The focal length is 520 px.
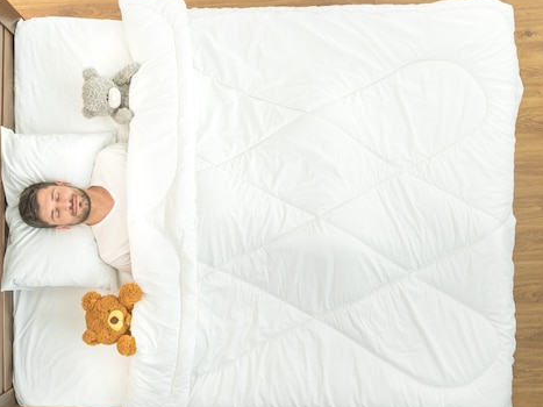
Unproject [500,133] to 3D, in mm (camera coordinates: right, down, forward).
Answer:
(591, -182, 1386)

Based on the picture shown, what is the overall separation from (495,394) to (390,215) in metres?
0.53

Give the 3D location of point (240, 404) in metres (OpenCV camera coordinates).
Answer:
(-0.08, 0.51, 1.32)

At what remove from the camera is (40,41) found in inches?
57.9

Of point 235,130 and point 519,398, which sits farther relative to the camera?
point 519,398

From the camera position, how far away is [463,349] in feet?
4.43

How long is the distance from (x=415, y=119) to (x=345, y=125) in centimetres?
18

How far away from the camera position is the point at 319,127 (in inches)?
52.4

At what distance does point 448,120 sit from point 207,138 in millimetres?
622

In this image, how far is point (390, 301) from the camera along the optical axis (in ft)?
4.38

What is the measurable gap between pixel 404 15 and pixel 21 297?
131 cm

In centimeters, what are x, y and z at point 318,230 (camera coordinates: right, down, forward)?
(12, 7, 131)

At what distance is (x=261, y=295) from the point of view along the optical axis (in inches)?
52.5

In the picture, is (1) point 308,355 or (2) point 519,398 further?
(2) point 519,398

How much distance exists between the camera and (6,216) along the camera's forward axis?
1.39 meters

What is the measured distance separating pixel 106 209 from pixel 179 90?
1.26 ft

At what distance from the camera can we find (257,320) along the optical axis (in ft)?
4.37

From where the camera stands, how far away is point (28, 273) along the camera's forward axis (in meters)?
1.34

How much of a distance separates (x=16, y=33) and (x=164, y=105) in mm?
544

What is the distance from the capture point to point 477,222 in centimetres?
136

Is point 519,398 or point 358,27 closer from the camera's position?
point 358,27
